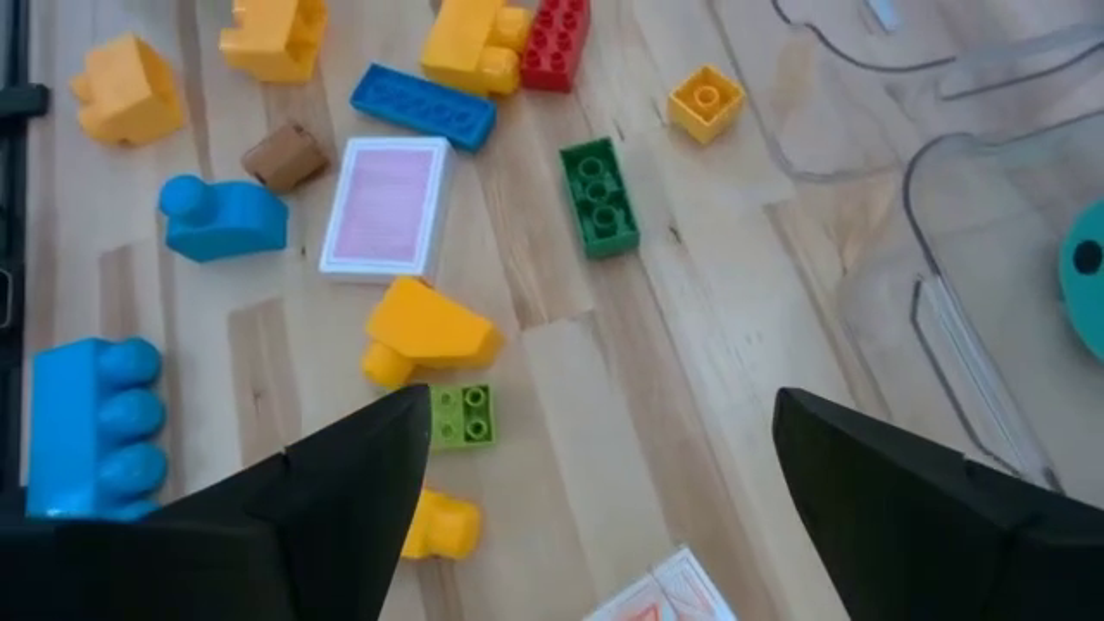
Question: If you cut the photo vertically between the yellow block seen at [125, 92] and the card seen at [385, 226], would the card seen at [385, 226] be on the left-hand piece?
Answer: no

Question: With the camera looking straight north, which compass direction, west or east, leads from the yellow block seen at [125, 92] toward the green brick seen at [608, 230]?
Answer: east

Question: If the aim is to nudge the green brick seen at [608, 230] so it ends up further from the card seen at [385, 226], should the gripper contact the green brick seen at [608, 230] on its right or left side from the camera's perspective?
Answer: left

